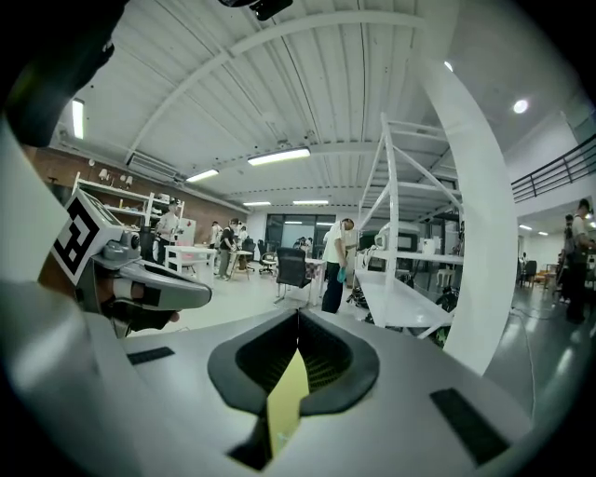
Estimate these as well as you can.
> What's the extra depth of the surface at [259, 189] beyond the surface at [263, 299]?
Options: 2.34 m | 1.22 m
2.34 m
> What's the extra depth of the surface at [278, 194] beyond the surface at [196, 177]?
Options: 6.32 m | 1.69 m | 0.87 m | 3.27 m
1.69 m
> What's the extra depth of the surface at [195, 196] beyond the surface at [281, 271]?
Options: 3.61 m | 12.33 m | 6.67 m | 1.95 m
1.95 m
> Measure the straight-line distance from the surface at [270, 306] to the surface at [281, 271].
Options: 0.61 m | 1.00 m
0.61 m
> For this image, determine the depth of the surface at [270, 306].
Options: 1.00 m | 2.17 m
2.17 m
